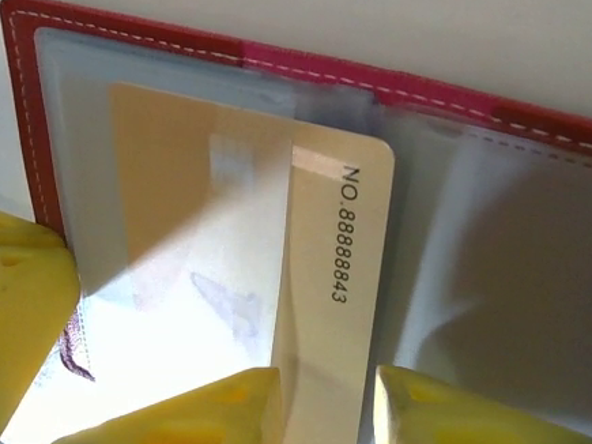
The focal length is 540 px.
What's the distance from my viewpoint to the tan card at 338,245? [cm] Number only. 8.5
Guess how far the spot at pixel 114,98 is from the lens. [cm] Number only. 9.9
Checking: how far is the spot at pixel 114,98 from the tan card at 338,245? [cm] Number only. 5.0
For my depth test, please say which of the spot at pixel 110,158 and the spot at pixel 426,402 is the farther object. spot at pixel 110,158
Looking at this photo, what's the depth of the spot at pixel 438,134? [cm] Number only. 7.8
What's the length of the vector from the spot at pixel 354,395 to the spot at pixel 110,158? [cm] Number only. 6.5
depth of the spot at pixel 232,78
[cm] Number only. 8.8
